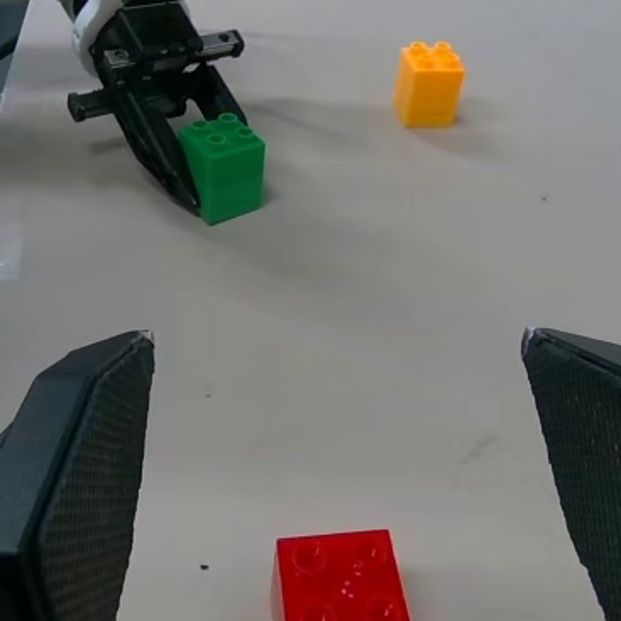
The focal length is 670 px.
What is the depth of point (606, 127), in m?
0.419
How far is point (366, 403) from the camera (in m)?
0.247
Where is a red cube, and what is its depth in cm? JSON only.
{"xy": [342, 608], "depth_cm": 16.3}
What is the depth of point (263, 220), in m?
0.323
